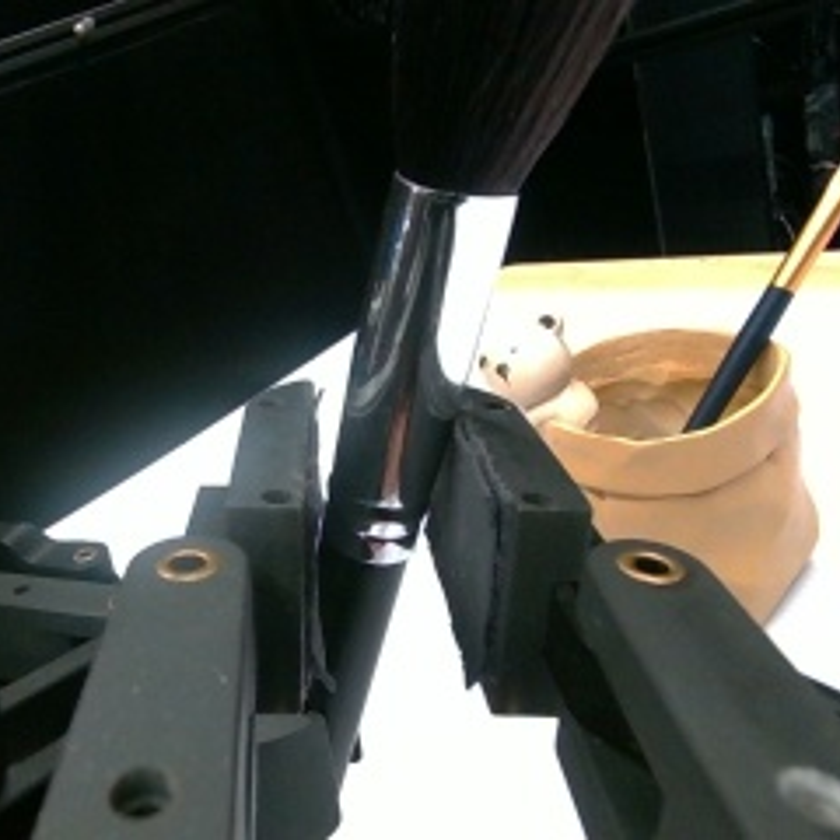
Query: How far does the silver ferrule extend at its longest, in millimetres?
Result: That's around 43 mm.
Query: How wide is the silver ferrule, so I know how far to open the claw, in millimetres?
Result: About 12 mm across.
